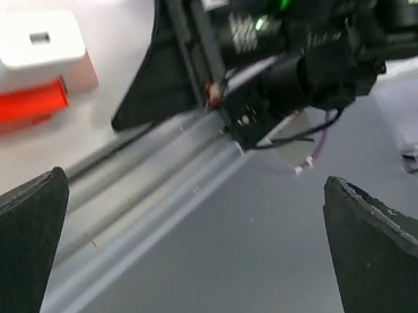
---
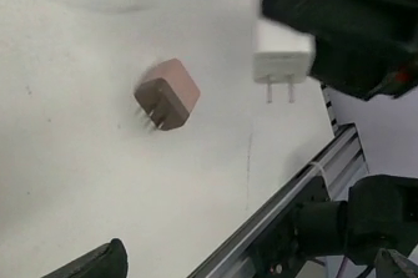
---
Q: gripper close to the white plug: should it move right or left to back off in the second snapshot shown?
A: Left.
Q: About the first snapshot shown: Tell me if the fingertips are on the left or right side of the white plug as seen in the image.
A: Right.
